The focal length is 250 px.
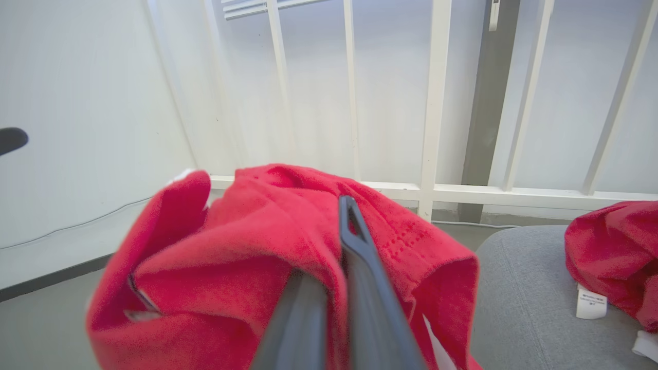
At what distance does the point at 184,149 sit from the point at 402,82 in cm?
81.8

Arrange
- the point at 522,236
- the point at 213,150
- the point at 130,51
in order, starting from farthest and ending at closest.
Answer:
1. the point at 213,150
2. the point at 130,51
3. the point at 522,236

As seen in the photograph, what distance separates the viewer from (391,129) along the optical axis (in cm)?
92.6

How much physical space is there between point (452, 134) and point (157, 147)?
1.051 metres

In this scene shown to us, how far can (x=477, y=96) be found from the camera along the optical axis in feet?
2.506

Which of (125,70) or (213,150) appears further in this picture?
(213,150)

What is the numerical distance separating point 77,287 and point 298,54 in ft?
3.689

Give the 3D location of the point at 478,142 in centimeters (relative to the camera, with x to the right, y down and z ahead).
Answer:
(48.2, -13.4, 80.1)

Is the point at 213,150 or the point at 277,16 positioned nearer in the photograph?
the point at 277,16

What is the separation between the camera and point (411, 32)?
2.541ft

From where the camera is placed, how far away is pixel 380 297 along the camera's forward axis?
0.061 metres

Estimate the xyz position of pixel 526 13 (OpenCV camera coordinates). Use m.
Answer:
(0.522, -0.450, 0.634)

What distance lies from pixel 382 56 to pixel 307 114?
34.3cm

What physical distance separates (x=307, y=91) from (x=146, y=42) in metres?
0.534

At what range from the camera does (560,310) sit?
27.4 cm

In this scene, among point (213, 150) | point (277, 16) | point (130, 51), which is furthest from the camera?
point (213, 150)

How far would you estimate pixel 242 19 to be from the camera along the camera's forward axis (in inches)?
34.99

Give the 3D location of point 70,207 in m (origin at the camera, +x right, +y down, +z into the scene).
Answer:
(-0.891, 0.082, 0.830)

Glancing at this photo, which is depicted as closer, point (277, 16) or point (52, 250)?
point (277, 16)

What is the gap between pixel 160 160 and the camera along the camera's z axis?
35.67 inches

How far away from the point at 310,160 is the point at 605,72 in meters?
0.976

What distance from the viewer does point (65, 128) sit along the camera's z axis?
0.745 metres

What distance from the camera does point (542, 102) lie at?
2.441ft
